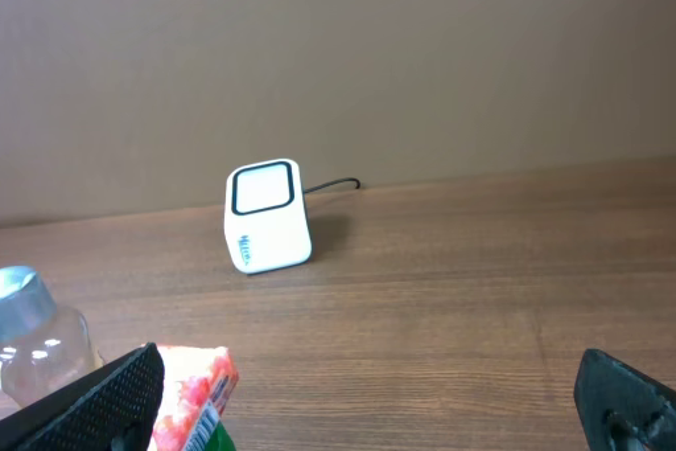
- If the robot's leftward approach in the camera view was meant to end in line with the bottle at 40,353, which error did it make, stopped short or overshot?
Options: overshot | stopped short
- stopped short
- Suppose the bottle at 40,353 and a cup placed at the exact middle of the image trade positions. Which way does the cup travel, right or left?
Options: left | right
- left
